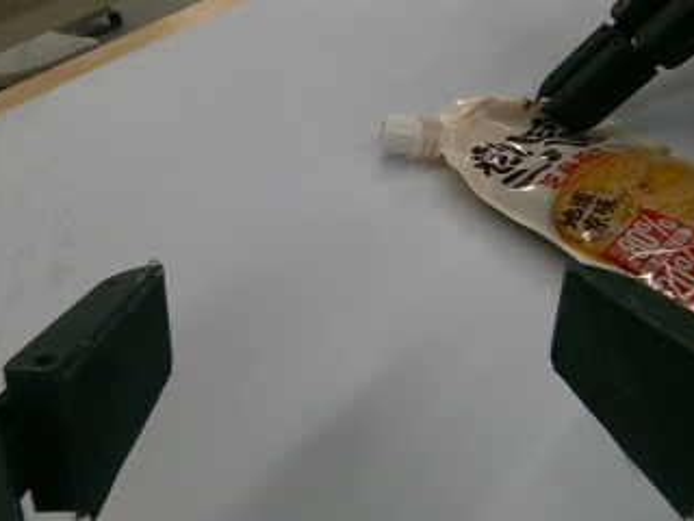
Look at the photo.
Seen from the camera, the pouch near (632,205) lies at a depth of 175 mm.
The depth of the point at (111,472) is 73 mm.
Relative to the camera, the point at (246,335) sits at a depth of 177 mm.
